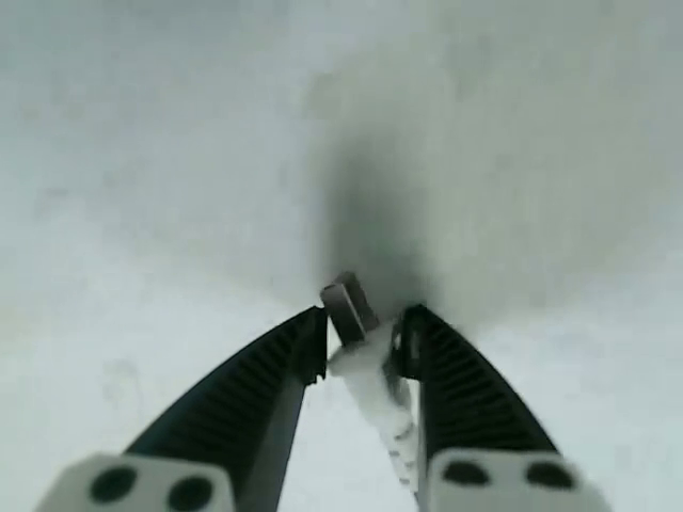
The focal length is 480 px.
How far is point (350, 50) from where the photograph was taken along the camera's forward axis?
10.9 cm

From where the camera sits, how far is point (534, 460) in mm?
76

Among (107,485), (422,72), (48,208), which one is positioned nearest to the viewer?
(107,485)

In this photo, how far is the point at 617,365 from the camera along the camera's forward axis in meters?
0.13

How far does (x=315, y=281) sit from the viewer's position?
13.8 cm

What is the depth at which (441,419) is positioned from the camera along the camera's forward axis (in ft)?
0.29

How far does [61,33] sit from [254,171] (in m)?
0.06

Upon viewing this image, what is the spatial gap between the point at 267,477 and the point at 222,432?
0.042ft

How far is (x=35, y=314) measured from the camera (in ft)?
0.57

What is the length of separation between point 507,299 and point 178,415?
84mm

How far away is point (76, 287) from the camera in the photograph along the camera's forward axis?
0.16 meters

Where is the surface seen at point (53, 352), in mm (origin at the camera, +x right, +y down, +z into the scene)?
(-112, 36, 181)

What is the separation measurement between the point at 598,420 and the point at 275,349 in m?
0.10

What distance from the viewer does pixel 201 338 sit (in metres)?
0.16

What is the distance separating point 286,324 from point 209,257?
3.8 cm

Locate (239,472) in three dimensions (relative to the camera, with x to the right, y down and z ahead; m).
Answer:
(-0.018, 0.035, 0.078)

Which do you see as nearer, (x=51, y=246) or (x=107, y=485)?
(x=107, y=485)

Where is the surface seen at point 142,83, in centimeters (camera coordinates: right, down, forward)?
(-5.5, -4.5, 12.6)

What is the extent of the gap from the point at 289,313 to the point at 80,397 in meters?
0.10

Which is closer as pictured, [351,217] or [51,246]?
[351,217]

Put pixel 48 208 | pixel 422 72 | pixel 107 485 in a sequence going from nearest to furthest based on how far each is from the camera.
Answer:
1. pixel 107 485
2. pixel 422 72
3. pixel 48 208

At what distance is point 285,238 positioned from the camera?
13.4 centimetres

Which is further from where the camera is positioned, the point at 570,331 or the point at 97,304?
the point at 97,304
